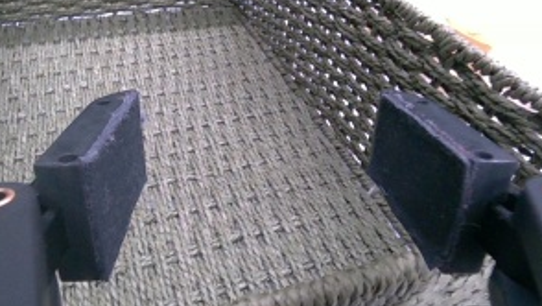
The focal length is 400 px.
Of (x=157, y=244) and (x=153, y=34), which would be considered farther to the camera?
(x=153, y=34)

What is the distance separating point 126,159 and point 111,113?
1.2cm

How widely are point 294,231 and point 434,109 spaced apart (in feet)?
0.487

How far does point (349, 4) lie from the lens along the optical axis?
0.249 m

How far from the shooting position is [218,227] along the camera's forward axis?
23.0 cm

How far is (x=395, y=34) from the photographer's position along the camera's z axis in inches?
8.58

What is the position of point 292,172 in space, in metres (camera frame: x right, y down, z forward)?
(0.014, 0.013, 0.269)

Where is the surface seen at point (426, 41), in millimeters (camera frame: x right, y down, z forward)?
(75, -54, 199)

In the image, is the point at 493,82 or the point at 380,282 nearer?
the point at 380,282

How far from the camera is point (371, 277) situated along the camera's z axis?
10.2 cm

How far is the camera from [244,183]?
258 mm

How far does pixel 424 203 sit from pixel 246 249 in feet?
0.476

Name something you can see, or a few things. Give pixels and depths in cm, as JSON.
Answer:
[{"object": "empty basket floor", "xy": [253, 146], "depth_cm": 28.2}]

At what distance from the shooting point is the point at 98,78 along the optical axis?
0.317 m

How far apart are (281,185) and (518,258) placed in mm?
191

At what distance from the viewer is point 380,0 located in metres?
0.223

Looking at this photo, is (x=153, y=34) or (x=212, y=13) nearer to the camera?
(x=153, y=34)

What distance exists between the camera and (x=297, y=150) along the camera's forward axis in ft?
0.936
